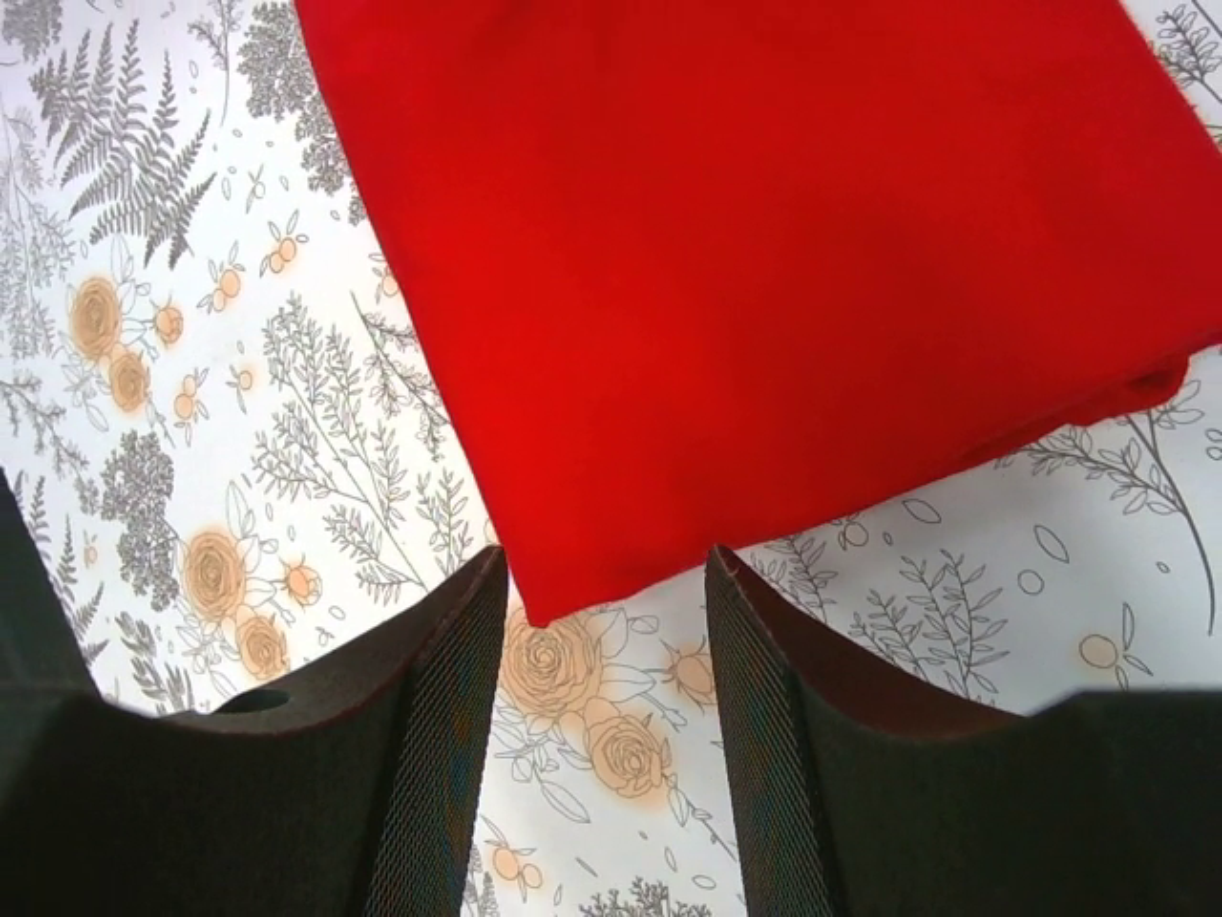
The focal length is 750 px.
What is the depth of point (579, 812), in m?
0.253
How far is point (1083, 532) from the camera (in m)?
0.188
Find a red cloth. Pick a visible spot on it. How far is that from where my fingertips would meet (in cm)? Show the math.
Where the fingertips would meet: pixel (604, 563), depth: about 14.9 cm
Red cloth: pixel (749, 266), depth: about 20.5 cm
Ahead = object depth - fingertip depth = 20.5 - 14.9 = 5.6 cm
Right of the fingertips: about 3.9 cm
Down from the fingertips: about -7.4 cm
Total distance = sqrt(ahead^2 + right^2 + down^2) = sqrt(5.6^2 + 3.9^2 + (-7.4)^2) = 10.1 cm
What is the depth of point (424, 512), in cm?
27.8
